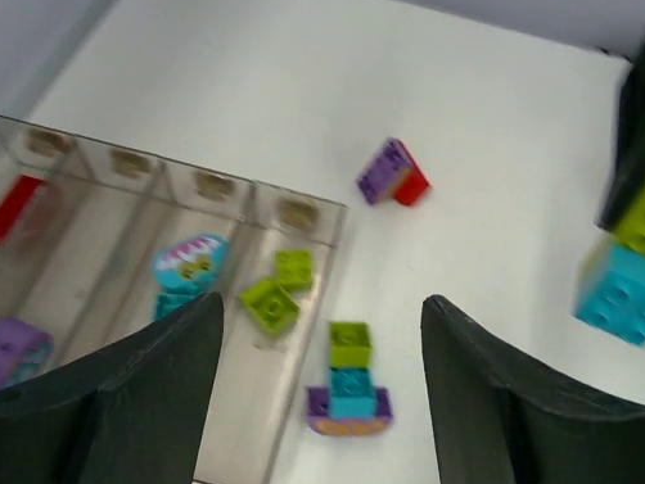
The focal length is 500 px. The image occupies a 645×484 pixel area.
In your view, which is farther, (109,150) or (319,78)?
(319,78)

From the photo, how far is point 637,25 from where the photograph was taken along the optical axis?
0.66 metres

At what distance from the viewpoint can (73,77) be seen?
0.54m

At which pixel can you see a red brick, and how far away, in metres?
(12, 207), 0.428 metres

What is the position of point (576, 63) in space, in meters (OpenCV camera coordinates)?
(0.325, -0.228, 0.631)

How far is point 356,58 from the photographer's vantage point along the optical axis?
0.60 m

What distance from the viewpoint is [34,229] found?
0.40m

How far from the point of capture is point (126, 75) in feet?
1.81

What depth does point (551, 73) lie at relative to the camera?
615 mm

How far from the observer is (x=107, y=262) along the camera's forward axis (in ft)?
1.41

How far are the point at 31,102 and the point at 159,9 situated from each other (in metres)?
0.19

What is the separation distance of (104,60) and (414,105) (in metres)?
0.35

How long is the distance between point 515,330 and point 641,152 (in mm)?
271

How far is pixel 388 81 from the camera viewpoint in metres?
0.58

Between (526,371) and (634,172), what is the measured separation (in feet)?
0.51

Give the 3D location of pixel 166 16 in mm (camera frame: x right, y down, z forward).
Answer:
(-186, -270, 604)

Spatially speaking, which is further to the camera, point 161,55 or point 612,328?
point 161,55

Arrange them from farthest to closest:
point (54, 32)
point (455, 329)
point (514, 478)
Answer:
point (54, 32) > point (455, 329) > point (514, 478)
